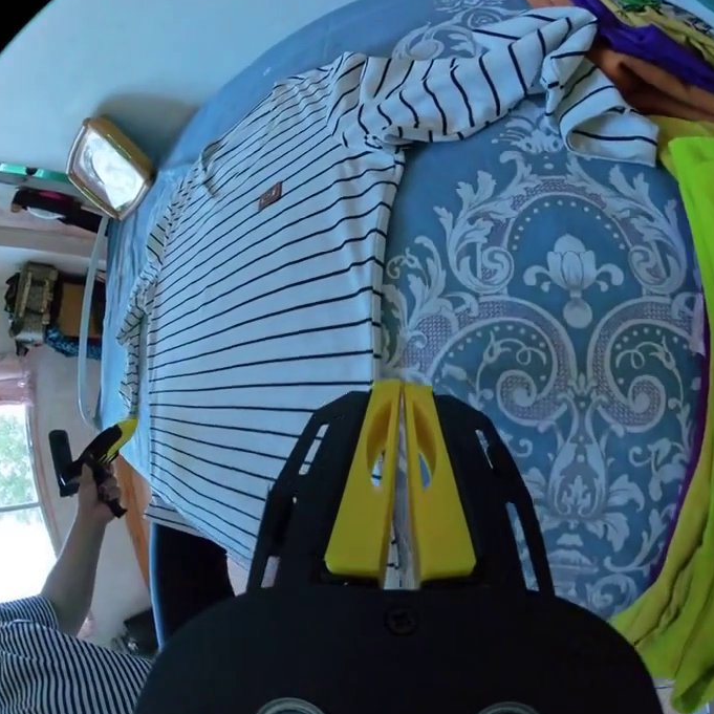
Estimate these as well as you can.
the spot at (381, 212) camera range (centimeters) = 30
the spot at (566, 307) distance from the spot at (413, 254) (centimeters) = 15
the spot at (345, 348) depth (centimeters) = 32
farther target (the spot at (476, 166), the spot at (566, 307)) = spot at (476, 166)
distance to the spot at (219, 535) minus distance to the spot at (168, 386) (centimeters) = -16
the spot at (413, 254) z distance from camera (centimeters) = 29
